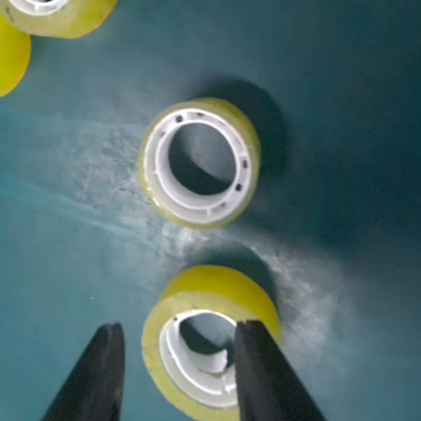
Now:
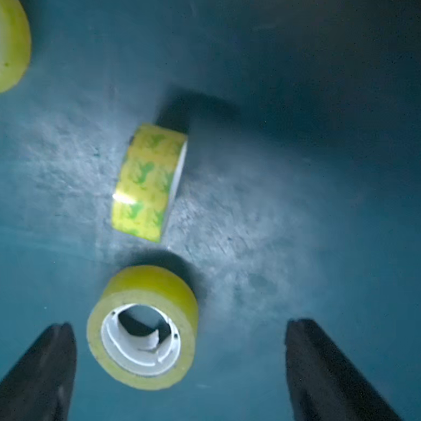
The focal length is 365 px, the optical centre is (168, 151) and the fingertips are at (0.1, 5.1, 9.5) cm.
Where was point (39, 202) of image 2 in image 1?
[104, 170]
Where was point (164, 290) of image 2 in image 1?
[242, 300]
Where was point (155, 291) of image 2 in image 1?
[232, 299]
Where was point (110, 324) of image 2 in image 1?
[170, 332]
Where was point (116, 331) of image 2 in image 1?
[176, 343]
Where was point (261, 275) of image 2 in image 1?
[368, 303]
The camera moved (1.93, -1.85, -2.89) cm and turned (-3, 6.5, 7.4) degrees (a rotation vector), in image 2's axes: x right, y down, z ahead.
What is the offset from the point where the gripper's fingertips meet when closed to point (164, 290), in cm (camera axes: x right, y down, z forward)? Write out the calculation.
Same point in image 1: (242, 300)
Lens distortion: small
With the camera's turn undone = (242, 300) rotated by (3, -6.5, -7.4) degrees = (215, 268)
Disparity in x = 215 - 164 = 51 px
Pixels from centre = 215 - 168 = 47 px
Depth = (focal length · move right - pixels from centre · move ahead) / disparity = (365 · 1.93 - 47 · (-2.89)) / 51 = (704.45 - (-135.83)) / 51 = 840.28 / 51 = 16.5 cm
Right of the camera ≈ -0.2 cm
Down from the camera ≈ 5.9 cm
Offset = (right, down, depth) - fingertips = (-0.2, 5.9, 16.5) - (0.1, 5.1, 9.5) = (-0.3, 0.8, 7.0) cm
Between the fingers? no
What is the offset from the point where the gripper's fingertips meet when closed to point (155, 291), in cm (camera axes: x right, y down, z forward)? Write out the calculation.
Same point in image 1: (232, 299)
Lens distortion: small
With the camera's turn undone = (232, 299) rotated by (3, -6.5, -7.4) degrees = (206, 269)
Disparity in x = 206 - 155 = 51 px
Pixels from centre = 206 - 168 = 38 px
Depth = (focal length · move right - pixels from centre · move ahead) / disparity = (365 · 1.93 - 38 · (-2.89)) / 51 = (704.45 - (-109.82)) / 51 = 814.27 / 51 = 16.0 cm
Right of the camera ≈ -0.6 cm
Down from the camera ≈ 5.7 cm
Offset = (right, down, depth) - fingertips = (-0.6, 5.7, 16.0) - (0.1, 5.1, 9.5) = (-0.7, 0.6, 6.5) cm
Between the fingers? no
